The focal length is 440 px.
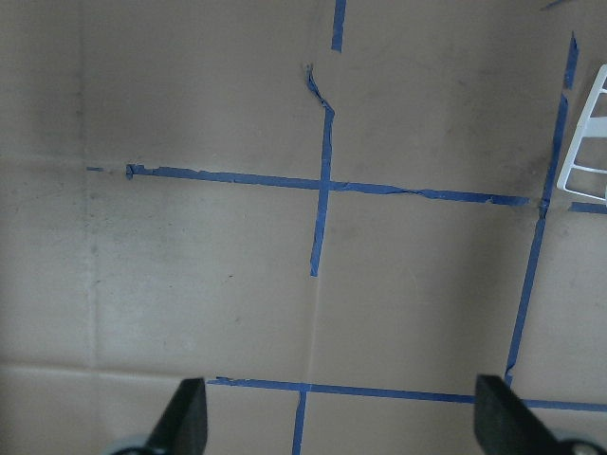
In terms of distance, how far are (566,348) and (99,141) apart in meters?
0.569

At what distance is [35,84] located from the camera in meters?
0.441

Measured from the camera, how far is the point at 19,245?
1.562 ft

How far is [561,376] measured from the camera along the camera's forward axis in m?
0.517

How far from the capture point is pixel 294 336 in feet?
1.647

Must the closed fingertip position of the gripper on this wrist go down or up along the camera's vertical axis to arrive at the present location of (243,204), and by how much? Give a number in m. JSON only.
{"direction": "up", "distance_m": 0.082}

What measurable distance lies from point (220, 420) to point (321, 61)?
0.425m

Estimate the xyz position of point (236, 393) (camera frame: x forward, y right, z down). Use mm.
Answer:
(517, -86, 200)

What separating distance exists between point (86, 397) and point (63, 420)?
0.045 m

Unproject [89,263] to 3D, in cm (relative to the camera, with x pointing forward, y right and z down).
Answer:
(48.1, -24.1, 4.2)

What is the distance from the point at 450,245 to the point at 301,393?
24.4 centimetres

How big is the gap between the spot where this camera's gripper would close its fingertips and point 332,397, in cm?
38.9

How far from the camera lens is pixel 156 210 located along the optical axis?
469mm

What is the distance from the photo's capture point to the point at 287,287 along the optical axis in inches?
19.27

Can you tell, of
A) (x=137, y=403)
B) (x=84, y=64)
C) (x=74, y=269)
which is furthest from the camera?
(x=137, y=403)

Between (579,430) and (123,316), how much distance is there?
56.2 cm

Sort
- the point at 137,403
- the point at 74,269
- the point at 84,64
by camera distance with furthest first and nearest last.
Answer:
the point at 137,403, the point at 74,269, the point at 84,64

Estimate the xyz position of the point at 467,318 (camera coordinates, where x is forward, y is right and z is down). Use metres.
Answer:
(0.500, 0.180, 0.107)

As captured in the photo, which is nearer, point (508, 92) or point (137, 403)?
point (508, 92)

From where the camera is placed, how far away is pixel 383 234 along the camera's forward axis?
1.568ft

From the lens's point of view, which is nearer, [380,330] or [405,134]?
[405,134]

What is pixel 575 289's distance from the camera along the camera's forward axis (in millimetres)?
493

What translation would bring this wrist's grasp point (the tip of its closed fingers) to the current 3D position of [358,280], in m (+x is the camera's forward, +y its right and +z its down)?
(0.329, 0.045, 0.002)

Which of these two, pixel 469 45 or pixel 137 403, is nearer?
pixel 469 45

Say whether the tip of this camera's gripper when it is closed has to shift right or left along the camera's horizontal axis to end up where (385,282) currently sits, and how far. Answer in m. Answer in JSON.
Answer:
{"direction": "right", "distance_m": 0.074}

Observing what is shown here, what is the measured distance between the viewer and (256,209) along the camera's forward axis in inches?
18.51

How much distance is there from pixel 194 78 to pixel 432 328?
375mm
